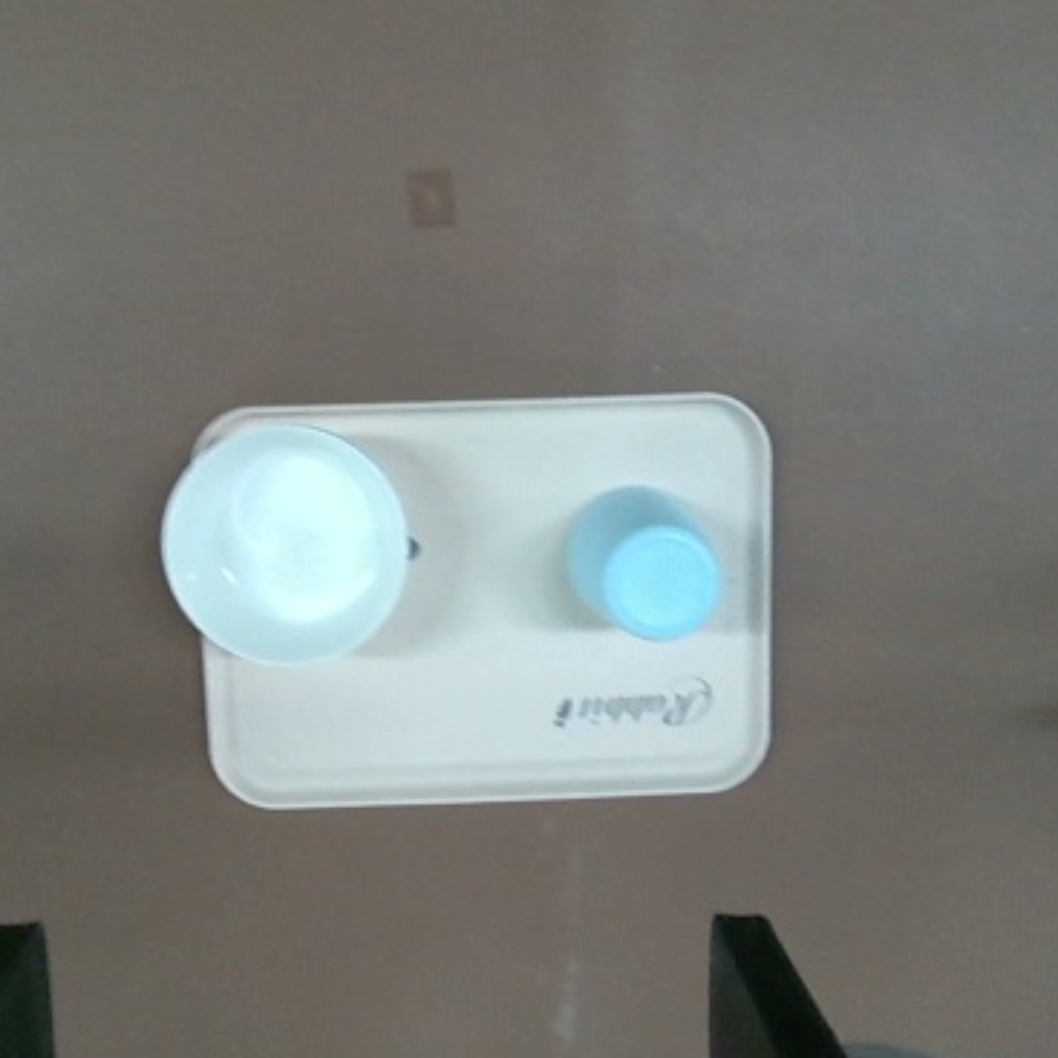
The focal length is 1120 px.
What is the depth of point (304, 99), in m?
0.572
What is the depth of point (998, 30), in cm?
57.4
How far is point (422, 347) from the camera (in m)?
0.590
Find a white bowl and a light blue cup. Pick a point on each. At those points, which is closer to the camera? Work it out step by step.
White bowl: at (283, 540), depth ≈ 58.1 cm
Light blue cup: at (641, 560), depth ≈ 51.4 cm
Compare the depths: 51.4 < 58.1
Closer: light blue cup
